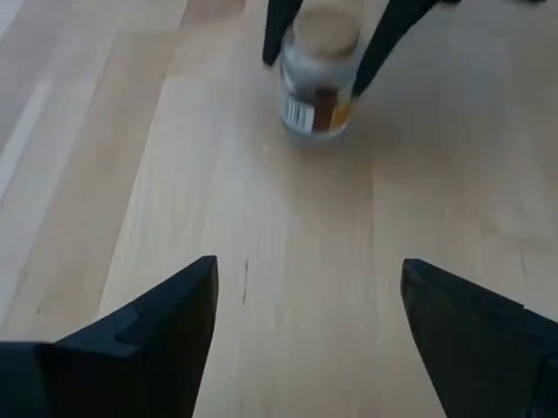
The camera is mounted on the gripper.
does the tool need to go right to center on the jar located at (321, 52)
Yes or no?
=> yes
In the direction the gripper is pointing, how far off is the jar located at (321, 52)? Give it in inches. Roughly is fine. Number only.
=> 3
